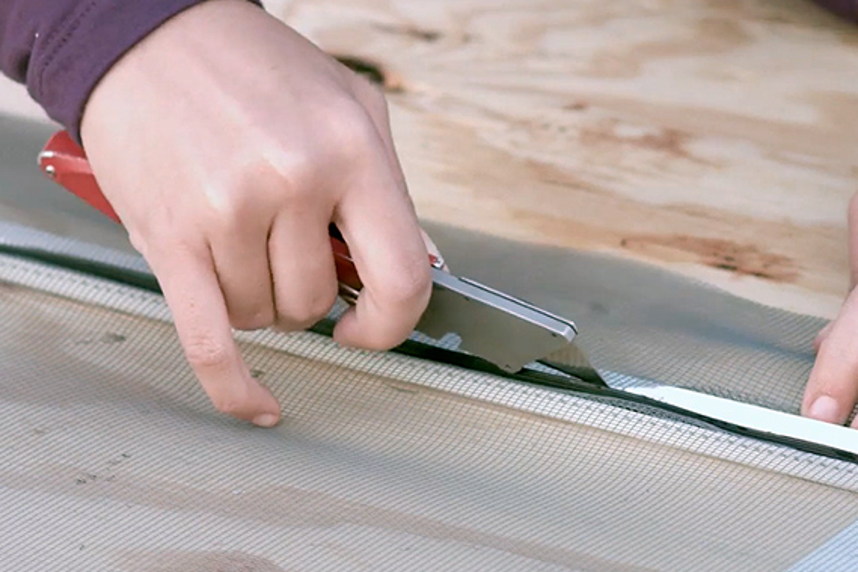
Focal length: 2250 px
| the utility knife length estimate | 17 cm |
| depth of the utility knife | 63 cm |
